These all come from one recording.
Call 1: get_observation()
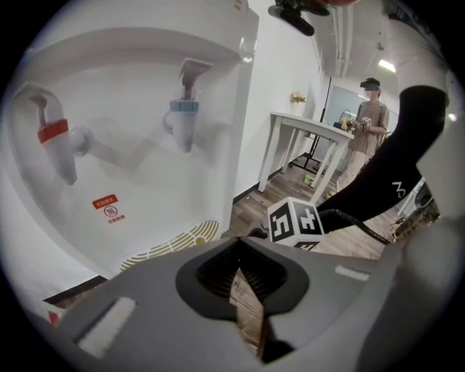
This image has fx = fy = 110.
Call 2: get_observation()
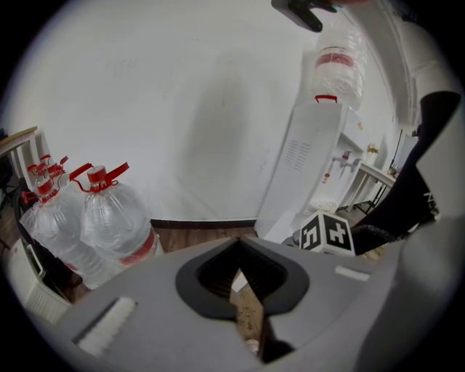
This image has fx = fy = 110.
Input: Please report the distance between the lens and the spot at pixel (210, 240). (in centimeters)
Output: 64.5 cm
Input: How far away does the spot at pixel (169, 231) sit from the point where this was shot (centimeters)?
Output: 62.3 cm
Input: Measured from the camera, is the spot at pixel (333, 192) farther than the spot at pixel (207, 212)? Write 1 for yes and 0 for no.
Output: 0
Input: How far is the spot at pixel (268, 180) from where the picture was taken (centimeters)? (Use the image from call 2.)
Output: 63.2 cm
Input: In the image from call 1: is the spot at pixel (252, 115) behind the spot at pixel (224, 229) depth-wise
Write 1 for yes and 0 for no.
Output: 1
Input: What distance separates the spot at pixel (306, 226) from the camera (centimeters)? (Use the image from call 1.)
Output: 12.3 cm
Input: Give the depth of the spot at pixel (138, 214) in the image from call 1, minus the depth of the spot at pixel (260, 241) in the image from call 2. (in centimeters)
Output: 3.1 cm
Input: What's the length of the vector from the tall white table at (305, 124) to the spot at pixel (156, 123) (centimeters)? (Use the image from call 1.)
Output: 84.1 cm
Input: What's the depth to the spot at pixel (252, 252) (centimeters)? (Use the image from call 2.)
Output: 8.5 cm
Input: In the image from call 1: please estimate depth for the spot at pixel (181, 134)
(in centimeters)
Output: 8.5 cm
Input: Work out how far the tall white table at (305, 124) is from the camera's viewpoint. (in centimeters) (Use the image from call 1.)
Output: 61.2 cm
